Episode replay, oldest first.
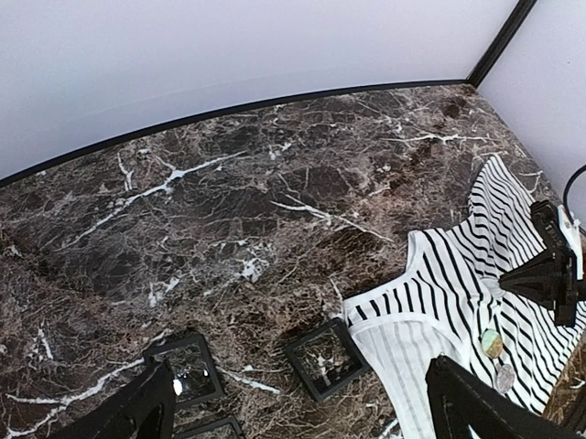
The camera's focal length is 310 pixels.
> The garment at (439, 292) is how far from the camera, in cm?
Maybe 37.7 cm.
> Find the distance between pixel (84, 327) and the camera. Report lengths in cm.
Roughly 28.5 cm from the viewpoint.
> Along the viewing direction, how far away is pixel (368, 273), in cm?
Roughly 37.6 cm from the viewpoint.
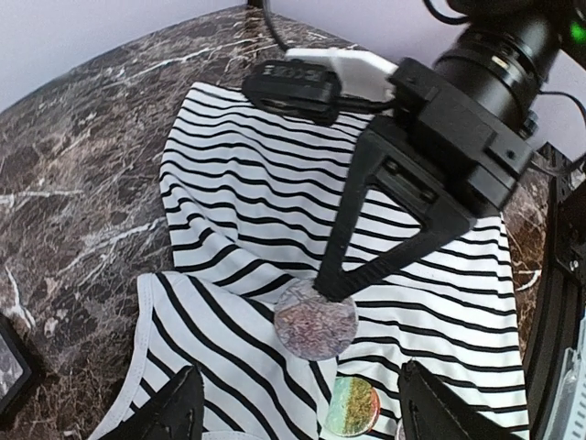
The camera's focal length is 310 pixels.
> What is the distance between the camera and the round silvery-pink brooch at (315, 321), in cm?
Estimated at 15.3 cm.
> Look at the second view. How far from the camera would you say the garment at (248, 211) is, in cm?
The garment at (248, 211) sits about 26.5 cm away.
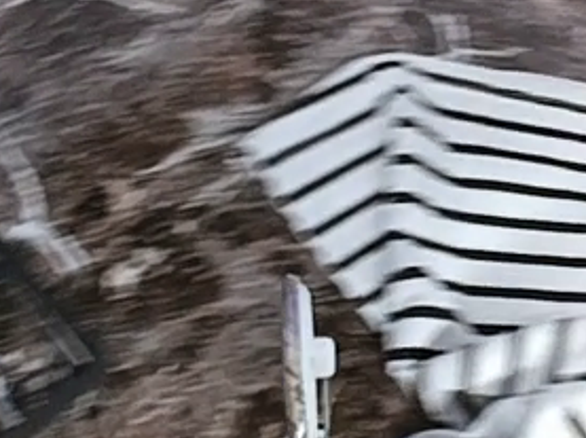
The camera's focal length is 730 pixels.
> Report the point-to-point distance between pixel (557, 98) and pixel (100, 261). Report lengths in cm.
It comes to 26.0 cm.
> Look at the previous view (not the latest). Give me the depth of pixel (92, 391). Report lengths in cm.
The camera is 16.6 cm from pixel (92, 391).
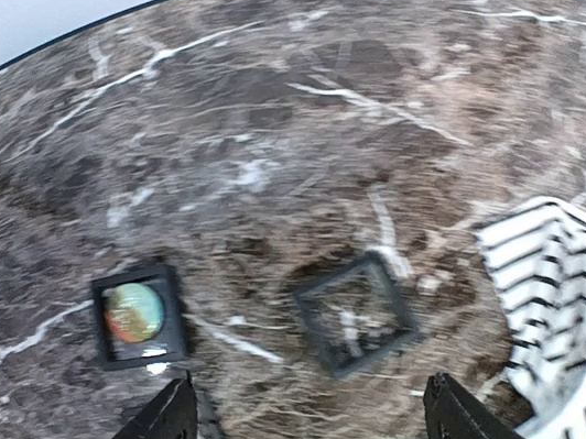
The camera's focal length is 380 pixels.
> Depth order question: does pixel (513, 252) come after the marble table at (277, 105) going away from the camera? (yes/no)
no
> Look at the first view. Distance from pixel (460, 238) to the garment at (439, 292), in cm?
Estimated: 10.3 cm.
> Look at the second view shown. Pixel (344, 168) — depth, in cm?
About 30.9 cm from the camera.
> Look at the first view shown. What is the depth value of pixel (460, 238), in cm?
42.6 cm, roughly.
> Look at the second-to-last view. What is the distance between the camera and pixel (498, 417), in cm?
Around 26.8 cm.
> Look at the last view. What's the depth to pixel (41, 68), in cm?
Estimated at 32.8 cm.
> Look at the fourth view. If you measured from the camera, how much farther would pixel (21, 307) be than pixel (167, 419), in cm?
17.8 cm more distance.
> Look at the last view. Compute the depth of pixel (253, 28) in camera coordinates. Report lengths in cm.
34.3 cm or so.
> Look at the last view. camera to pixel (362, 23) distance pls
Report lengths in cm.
Close to 34.9 cm.
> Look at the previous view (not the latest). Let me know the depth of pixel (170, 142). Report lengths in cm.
Around 31.6 cm.
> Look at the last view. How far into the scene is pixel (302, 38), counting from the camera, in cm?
About 34.0 cm from the camera.
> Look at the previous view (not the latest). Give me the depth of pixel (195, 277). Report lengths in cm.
30.0 cm, roughly.
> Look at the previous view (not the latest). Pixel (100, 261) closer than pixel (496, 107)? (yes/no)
yes
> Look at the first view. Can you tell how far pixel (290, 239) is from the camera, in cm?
Close to 38.1 cm.
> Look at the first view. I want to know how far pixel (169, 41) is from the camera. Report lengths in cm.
Approximately 34.1 cm.
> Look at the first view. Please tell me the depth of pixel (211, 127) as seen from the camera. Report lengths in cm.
Pixel (211, 127) sits about 44.4 cm away.
